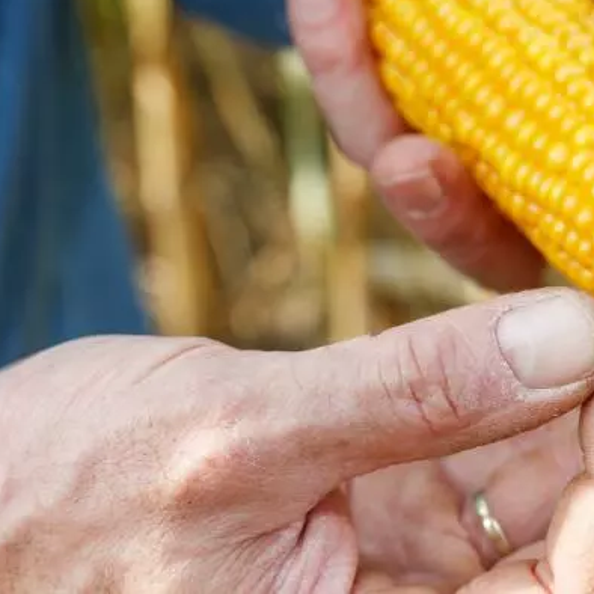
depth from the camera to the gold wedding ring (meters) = 0.336
